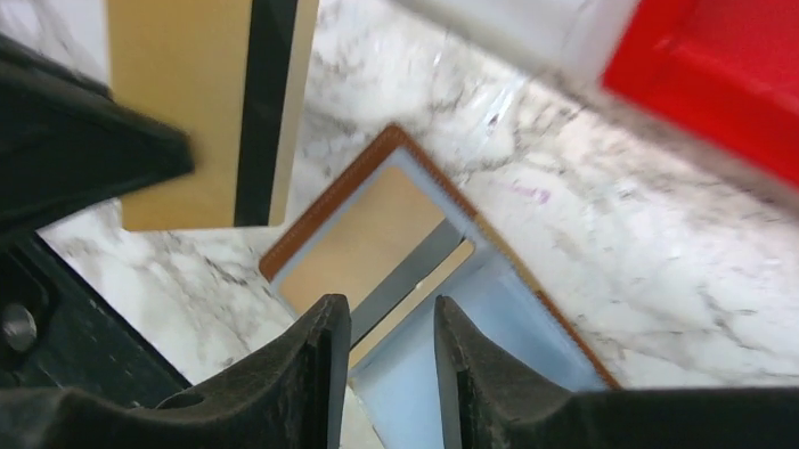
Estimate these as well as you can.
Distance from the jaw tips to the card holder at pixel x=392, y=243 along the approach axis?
Looks like 6.2 cm.
